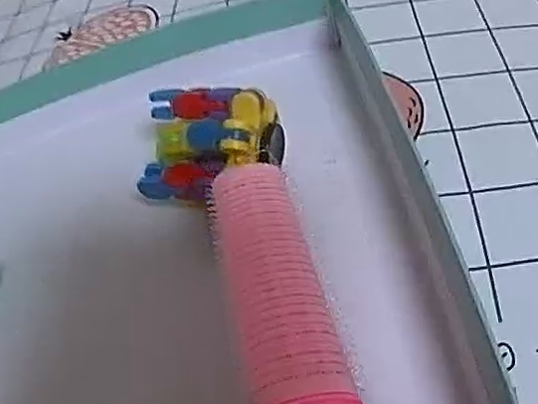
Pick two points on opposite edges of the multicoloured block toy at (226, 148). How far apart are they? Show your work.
True span ~ 4.1 cm
Opposite edges: (155, 140), (283, 155)
Span in the image = sqrt((283 - 155)**2 + (155 - 140)**2) = 129 px
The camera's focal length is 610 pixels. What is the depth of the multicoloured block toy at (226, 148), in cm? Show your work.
Depth = focal length * true span / span in the image = 610 * 4.1 / 129 = 19.4 cm
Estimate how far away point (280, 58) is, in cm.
24.5
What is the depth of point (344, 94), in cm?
22.8
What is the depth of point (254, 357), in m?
0.130
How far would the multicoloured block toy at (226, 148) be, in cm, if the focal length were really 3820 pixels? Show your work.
Depth = focal length * true span / span in the image = 3820 * 4.1 / 129 = 121.4 cm
